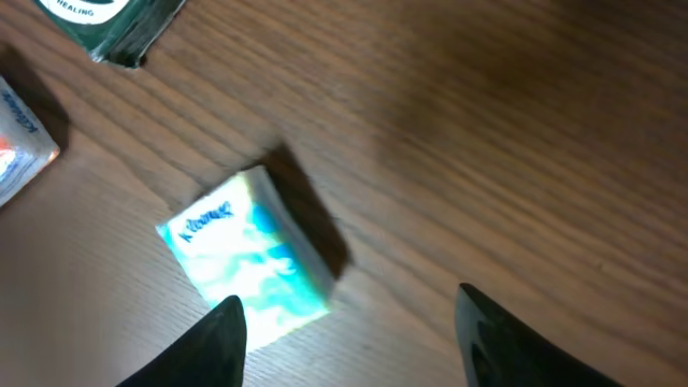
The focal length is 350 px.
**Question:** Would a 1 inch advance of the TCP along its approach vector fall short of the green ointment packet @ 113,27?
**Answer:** yes

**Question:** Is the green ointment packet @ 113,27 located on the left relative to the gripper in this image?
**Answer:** yes

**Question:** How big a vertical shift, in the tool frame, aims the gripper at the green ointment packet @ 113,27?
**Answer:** 2.9 inches up in the tool frame.

